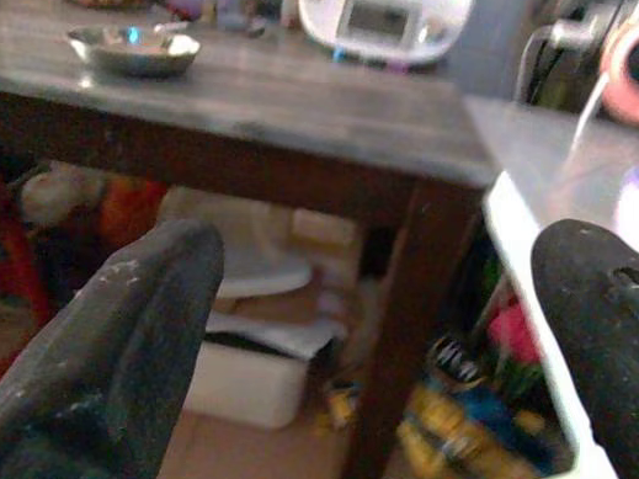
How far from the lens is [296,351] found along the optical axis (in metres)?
0.875

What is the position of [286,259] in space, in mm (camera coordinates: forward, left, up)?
(962, 62, -38)

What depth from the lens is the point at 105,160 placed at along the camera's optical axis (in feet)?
1.689

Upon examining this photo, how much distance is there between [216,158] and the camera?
0.488m

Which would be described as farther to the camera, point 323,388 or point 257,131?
point 323,388

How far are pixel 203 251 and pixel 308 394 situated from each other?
1024 millimetres

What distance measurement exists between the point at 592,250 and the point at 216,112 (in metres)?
0.423

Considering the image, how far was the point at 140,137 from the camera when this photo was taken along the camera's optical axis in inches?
19.14

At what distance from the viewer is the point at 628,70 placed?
0.661 m

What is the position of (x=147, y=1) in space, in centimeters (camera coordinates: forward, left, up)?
(89.0, 30.6, 42.3)

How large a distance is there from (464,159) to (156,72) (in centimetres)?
32.6

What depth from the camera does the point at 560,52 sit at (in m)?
0.826

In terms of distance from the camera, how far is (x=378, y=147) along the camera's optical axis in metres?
0.455

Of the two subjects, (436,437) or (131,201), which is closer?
(436,437)

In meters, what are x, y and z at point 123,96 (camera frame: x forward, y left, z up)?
(0.471, 0.182, 0.133)

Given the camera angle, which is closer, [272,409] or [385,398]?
[385,398]

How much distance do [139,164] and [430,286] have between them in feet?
1.065

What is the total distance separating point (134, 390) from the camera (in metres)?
0.067

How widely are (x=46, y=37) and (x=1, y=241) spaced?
15.59 inches

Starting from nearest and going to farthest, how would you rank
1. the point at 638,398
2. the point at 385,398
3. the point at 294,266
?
the point at 638,398, the point at 385,398, the point at 294,266

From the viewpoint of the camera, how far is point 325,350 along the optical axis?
0.904 meters

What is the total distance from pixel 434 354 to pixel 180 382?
88.4 cm

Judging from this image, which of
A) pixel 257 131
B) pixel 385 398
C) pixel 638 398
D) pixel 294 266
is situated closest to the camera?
pixel 638 398
